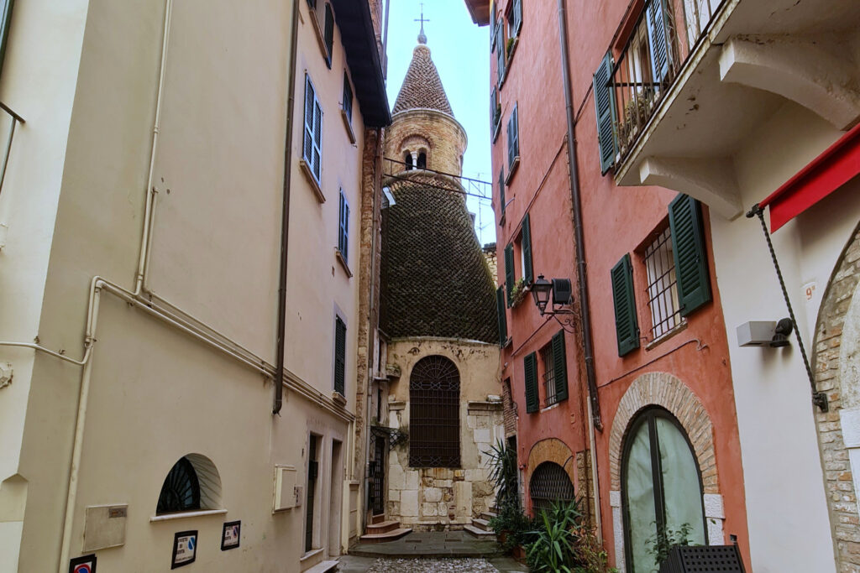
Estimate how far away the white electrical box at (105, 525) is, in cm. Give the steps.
Edge pixels: (105, 505), (105, 549)
Real span ~ 28.1 cm
Apparent span = 549 - 505 = 44 px
Focal length ~ 650 px
Depth = focal length * real span / apparent span = 650 * 28.1 / 44 = 415.1 cm
